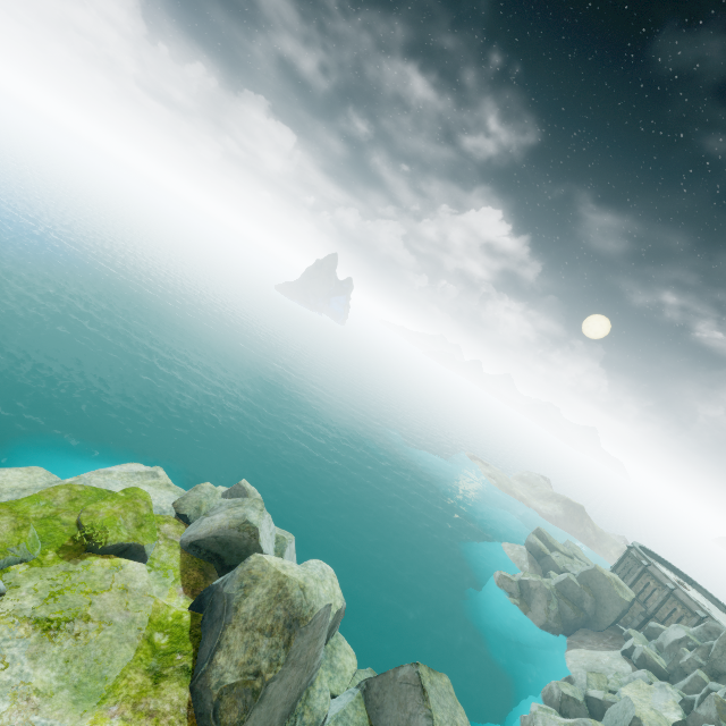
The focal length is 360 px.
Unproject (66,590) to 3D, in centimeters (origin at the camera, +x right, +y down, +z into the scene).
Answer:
(-962, 738, 1177)

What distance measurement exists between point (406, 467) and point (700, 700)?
53.7 m

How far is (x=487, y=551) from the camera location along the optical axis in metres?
53.2

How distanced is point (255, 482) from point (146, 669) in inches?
1309

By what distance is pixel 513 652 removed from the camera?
3859cm

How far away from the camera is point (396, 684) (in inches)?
564

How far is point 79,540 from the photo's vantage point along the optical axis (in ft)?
43.7

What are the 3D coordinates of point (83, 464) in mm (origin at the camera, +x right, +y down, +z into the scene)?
(-21147, 7678, 27453)

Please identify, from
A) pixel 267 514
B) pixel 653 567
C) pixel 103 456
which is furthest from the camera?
pixel 653 567

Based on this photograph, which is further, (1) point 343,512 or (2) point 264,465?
(1) point 343,512

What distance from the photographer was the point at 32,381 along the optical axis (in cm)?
4031

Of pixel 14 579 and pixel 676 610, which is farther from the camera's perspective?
pixel 676 610

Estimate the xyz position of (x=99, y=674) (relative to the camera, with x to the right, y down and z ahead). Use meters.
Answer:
(-7.75, 9.15, 10.67)

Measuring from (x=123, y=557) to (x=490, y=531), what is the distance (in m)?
66.7

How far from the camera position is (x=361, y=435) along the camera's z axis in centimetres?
7756

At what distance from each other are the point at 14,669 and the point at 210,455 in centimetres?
3433

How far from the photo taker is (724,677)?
2883 cm

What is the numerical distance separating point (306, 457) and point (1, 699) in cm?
4615

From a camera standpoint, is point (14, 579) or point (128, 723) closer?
point (128, 723)

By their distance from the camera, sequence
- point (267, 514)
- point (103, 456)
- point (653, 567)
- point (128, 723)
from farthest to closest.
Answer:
1. point (653, 567)
2. point (103, 456)
3. point (267, 514)
4. point (128, 723)

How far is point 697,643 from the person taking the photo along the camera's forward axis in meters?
32.3

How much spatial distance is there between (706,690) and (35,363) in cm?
7158

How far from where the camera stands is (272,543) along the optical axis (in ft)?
62.9
